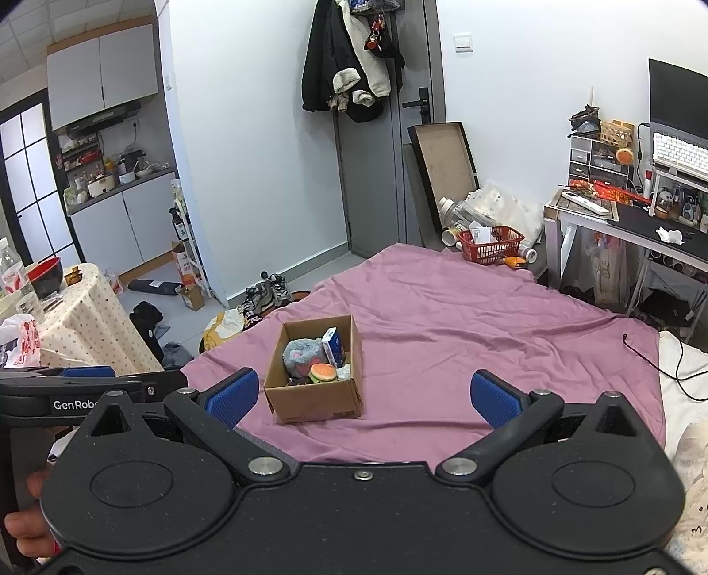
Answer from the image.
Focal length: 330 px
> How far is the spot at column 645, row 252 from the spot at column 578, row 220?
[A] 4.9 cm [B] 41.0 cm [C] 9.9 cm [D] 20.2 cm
[B] 41.0 cm
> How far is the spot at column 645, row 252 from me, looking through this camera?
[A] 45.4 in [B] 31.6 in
[B] 31.6 in
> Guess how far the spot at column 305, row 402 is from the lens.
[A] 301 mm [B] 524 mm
[B] 524 mm
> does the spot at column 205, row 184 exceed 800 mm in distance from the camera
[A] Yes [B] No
[A] Yes
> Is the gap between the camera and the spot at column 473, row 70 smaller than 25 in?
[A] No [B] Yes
[A] No
